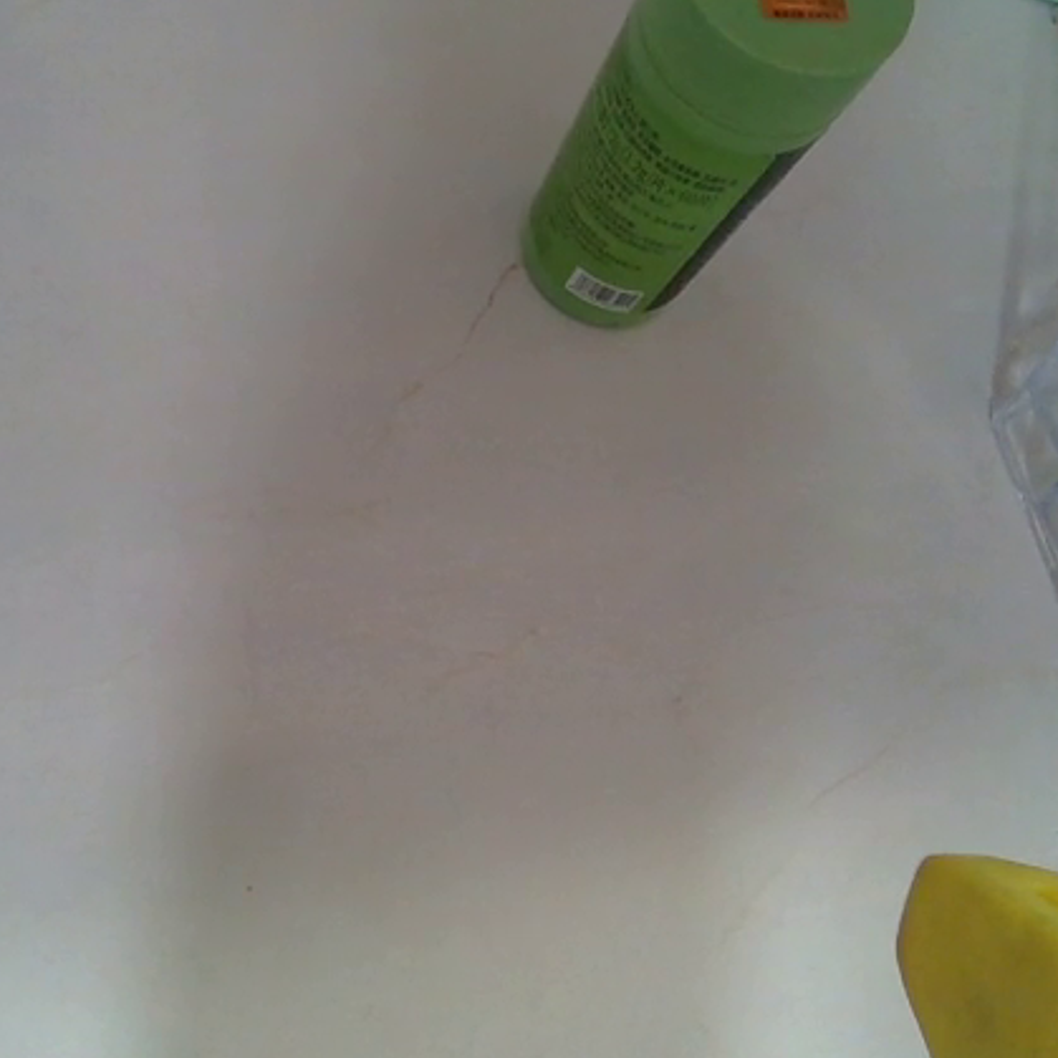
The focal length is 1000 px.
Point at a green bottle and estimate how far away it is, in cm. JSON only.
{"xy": [756, 36], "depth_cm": 18.1}
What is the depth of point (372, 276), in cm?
27.6
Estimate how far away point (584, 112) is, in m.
0.23
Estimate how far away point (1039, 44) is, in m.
0.33
